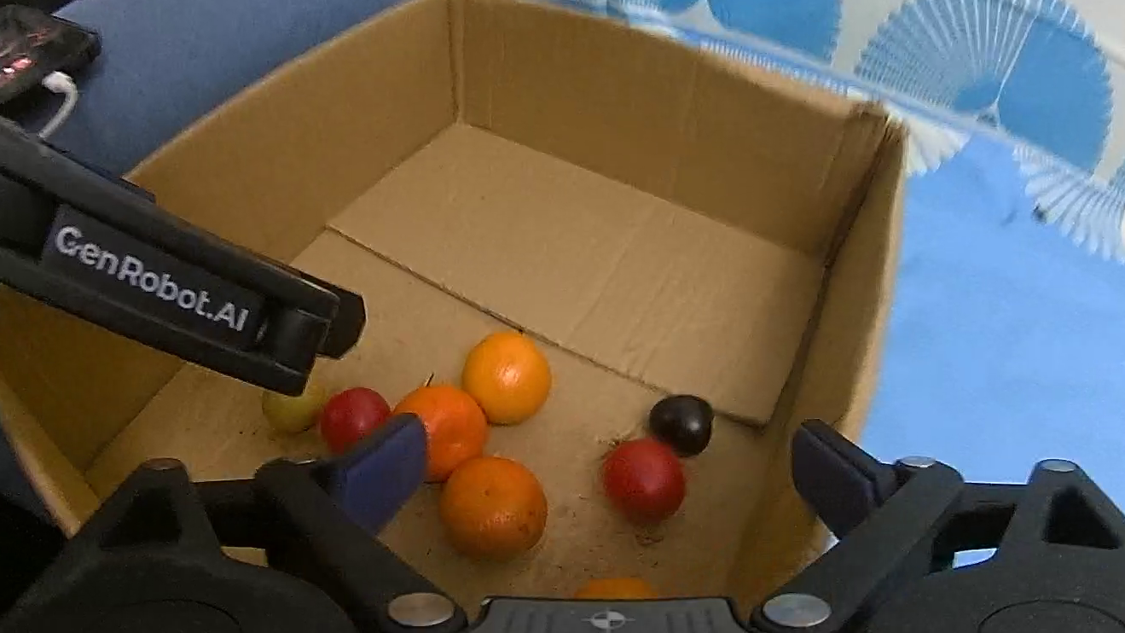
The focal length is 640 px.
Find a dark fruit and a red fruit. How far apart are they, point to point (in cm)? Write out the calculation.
Dark fruit: at (681, 419), depth ~ 26.2 cm
Red fruit: at (642, 473), depth ~ 23.6 cm
Offset in the image plane ~ 2.3 cm
Depth offset = 26.2 - 23.6 = 2.6 cm
Straight-line distance = sqrt(offset in the image plane**2 + depth offset**2) = sqrt(2.3**2 + 2.6**2) = 3.5 cm
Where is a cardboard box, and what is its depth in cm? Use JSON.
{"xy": [681, 218], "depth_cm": 38.0}
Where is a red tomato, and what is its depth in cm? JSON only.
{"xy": [358, 411], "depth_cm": 23.7}
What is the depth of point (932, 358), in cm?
35.5
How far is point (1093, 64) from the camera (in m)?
0.46
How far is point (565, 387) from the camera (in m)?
0.29
